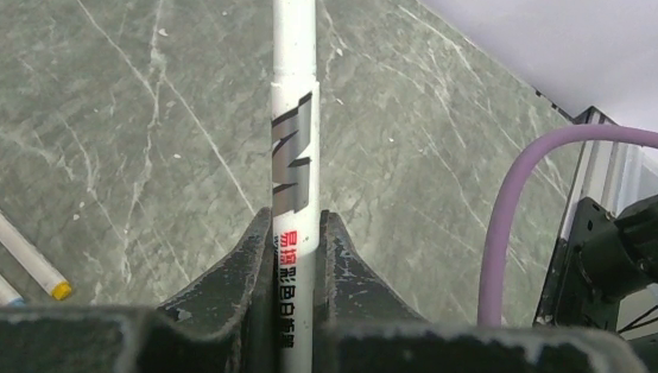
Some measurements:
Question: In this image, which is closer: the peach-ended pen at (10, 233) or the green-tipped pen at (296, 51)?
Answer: The green-tipped pen.

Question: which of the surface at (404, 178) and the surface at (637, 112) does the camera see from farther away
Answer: The surface at (637, 112).

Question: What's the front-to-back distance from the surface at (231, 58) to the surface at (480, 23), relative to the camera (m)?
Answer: 0.234 m.

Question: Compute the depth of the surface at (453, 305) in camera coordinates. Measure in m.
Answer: 0.463 m.

